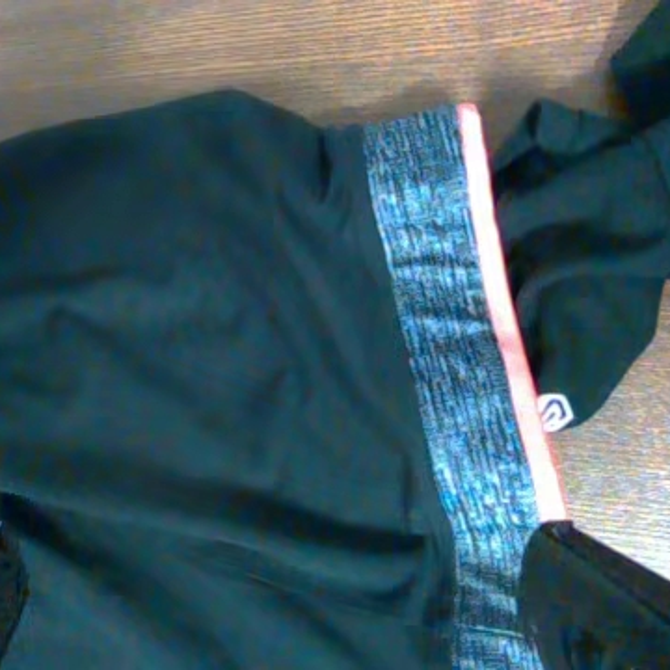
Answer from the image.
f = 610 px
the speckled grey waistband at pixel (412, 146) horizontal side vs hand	right
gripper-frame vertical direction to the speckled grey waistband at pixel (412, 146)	up
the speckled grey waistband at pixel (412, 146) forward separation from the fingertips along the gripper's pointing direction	17 cm
